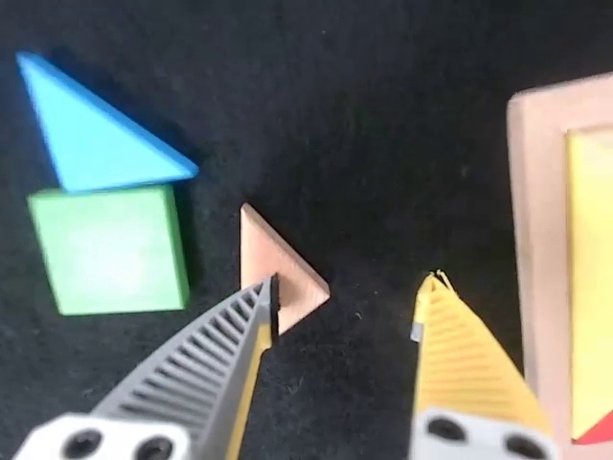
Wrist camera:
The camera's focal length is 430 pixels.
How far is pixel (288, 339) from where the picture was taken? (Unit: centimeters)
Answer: Roughly 13.3 centimeters from the viewpoint.
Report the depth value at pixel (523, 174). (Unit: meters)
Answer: Roughly 0.111 meters.
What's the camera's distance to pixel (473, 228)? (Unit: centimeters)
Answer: Roughly 11.9 centimeters.
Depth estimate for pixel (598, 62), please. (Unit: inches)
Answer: 4.1 inches, roughly.
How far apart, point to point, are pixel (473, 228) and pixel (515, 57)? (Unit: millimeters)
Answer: Best guess: 44 millimeters.
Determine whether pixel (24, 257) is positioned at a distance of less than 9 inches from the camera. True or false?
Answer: True
